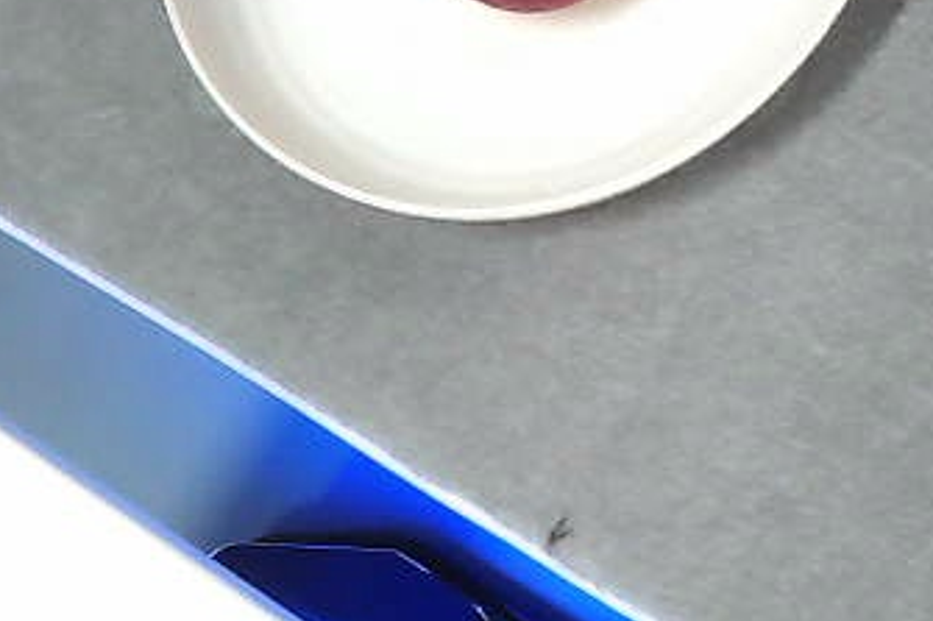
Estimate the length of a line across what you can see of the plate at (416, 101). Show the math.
True size ≈ 18.5 cm
Edge pixels: (171, 22), (831, 22)
Size in the image = 831 - 171 = 660 px
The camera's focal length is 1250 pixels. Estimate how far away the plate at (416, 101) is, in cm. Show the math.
Distance = focal length × true size / size in the image = 1250 × 18.5 / 660 = 35.0 cm
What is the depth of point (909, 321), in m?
0.32
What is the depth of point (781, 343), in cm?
32.8
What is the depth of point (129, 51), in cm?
38.1
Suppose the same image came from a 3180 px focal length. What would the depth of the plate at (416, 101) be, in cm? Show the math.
Distance = focal length × true size / size in the image = 3180 × 18.5 / 660 = 89.1 cm
